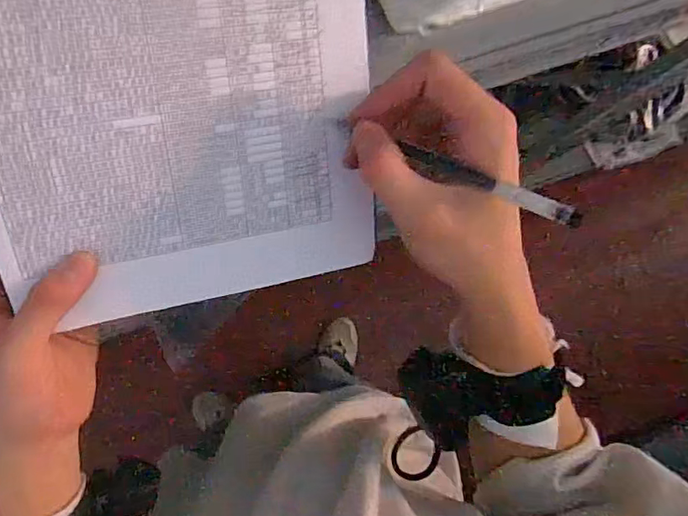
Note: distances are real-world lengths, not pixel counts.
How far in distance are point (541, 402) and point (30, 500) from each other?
313 millimetres

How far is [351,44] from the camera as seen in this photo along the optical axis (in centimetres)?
29.1

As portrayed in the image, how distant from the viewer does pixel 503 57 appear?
0.482 m

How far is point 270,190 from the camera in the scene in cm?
29.2

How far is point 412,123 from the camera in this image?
0.884 ft

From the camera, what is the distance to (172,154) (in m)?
0.260

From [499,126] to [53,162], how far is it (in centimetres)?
21.7

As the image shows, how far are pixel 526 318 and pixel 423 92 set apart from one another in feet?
0.492

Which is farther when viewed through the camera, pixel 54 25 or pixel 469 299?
pixel 469 299

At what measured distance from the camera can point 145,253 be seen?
0.886 feet

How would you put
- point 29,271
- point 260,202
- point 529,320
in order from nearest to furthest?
point 29,271
point 260,202
point 529,320

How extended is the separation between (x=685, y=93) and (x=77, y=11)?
3.463 ft

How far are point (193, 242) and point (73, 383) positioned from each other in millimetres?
114

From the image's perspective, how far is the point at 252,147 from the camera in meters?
0.280

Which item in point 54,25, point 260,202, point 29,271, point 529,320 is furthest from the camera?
point 529,320

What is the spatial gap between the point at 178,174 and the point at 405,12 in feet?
0.853

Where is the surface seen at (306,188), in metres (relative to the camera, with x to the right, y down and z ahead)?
(-0.024, -0.040, 0.302)

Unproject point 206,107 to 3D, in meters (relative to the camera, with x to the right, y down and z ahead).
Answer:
(-0.073, -0.077, 0.262)

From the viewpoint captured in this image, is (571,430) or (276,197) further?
(571,430)

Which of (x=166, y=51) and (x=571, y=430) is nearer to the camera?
(x=166, y=51)

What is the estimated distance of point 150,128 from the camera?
0.824ft

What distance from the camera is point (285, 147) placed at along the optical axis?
28.9 centimetres

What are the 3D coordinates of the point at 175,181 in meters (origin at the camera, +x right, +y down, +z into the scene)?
(-0.091, -0.040, 0.265)
